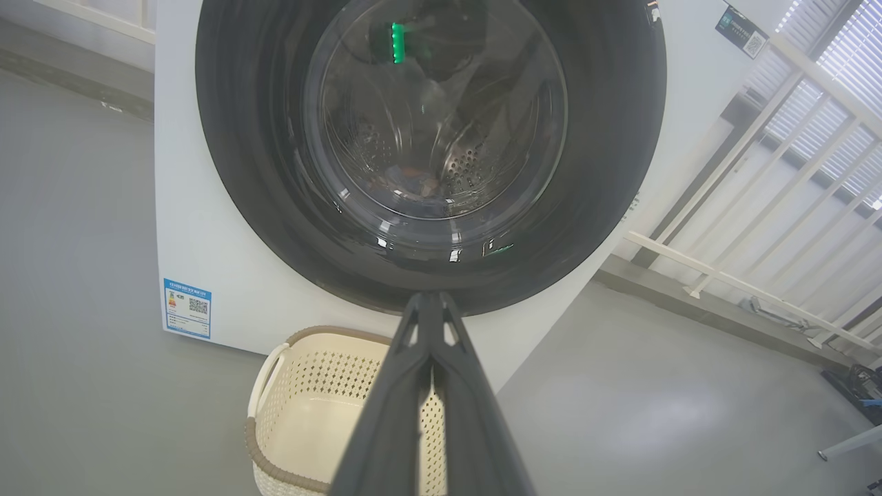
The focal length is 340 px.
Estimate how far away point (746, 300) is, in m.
1.783
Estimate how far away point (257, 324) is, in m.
0.532
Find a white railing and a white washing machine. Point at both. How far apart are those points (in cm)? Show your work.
White railing: at (718, 271), depth ≈ 164.8 cm
White washing machine: at (405, 140), depth ≈ 40.6 cm
Gap across the image ≈ 143.8 cm
Depth gap = 164.8 - 40.6 = 124.2 cm
Straight-line distance = √(gap across the image² + depth gap²) = √(143.8² + 124.2²) = 190.0 cm
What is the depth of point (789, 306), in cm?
177.4
